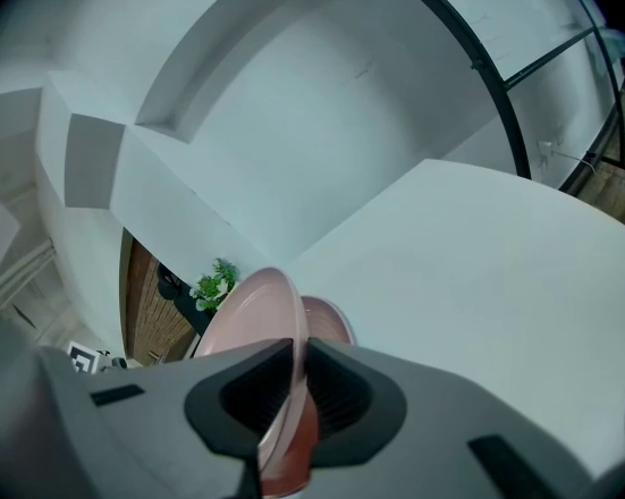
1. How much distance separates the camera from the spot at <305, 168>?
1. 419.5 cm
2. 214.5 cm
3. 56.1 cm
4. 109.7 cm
3
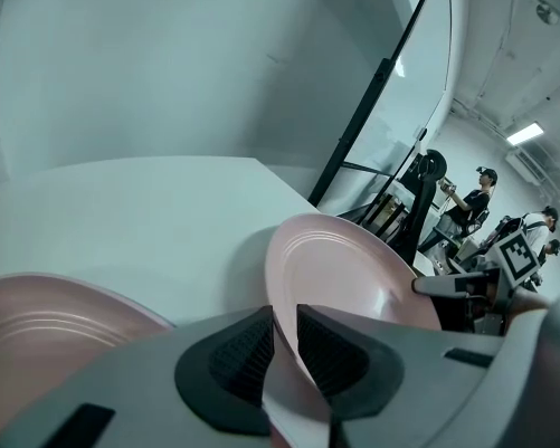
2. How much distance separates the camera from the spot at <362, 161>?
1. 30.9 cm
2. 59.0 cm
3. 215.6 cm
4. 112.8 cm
2
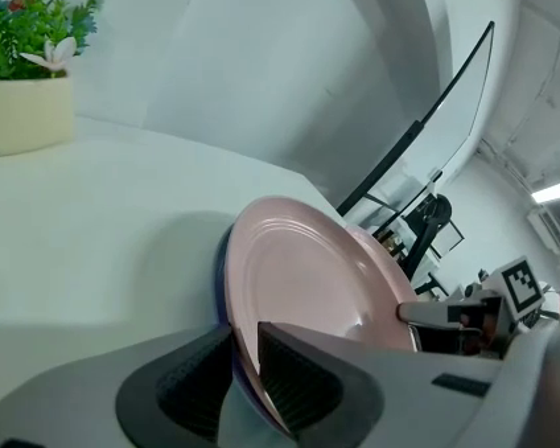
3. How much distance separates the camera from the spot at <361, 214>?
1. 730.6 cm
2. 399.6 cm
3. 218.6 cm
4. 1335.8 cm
3
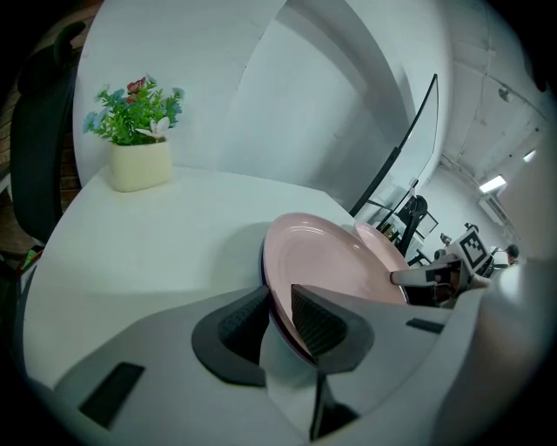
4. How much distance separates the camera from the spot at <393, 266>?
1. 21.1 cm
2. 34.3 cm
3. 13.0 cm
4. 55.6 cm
2
